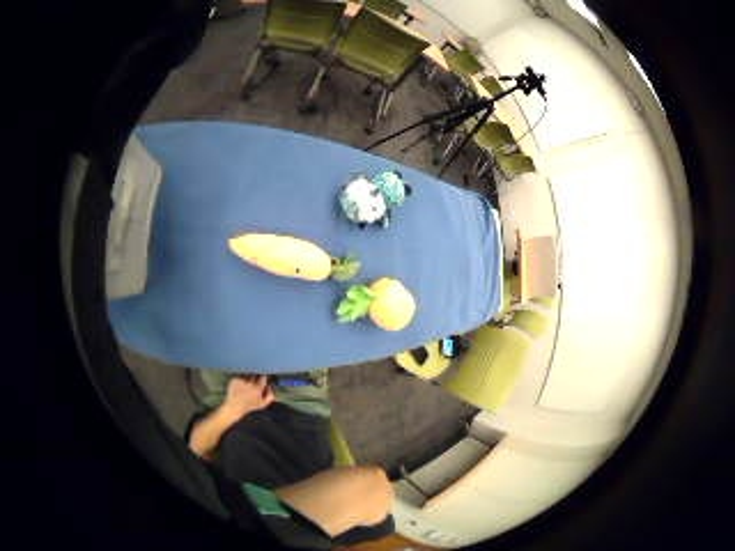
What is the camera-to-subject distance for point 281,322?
26.1 centimetres

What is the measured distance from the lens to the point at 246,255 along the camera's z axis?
196 mm

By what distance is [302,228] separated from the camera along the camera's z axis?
0.941ft
